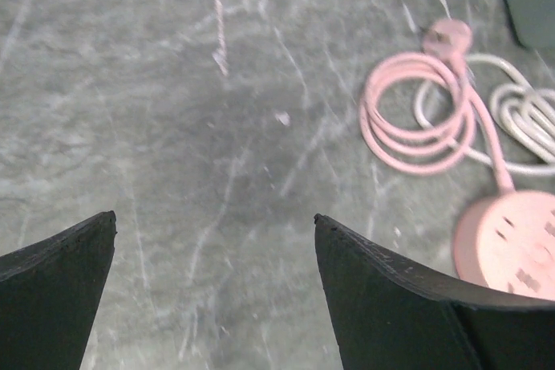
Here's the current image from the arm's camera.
Input: How far sideways must you move the gripper to be aligned with the pink adapter?
Output: Right: 22.2 centimeters.
Input: Measured only along the gripper's pointing direction, how far away from the fingertips is the pink adapter?
Output: 5.1 centimeters.
